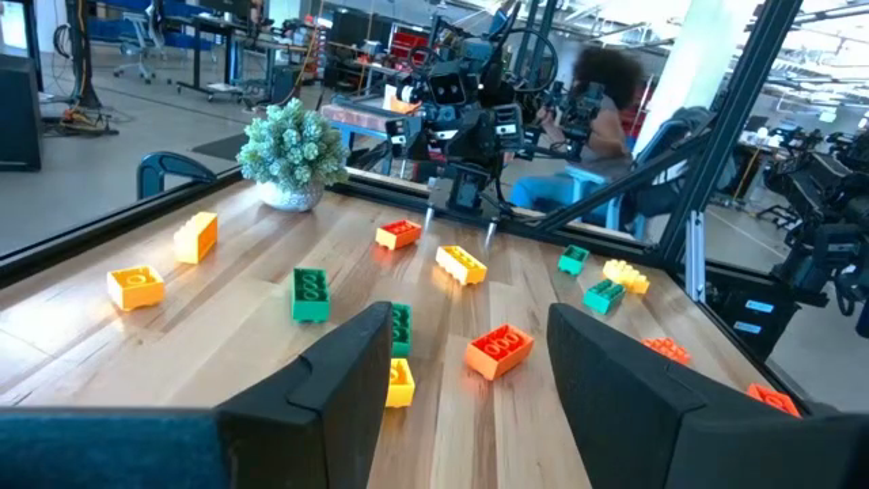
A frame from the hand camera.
> The orange-yellow block near (133, 283) is the destination. Which way should the orange-red block near (496, 352) be pushed: left or right?
left
> Moving left or right — which one takes the gripper away from the green block near (308, 277)?
right
> In the image, should the green block near (308, 277) move up or down to reach the orange-red block near (496, 352)?
down
> would the gripper's fingertips end up short of the orange-red block near (496, 352) after going 11 cm forward? Write 1 for yes and 0 for no.
1
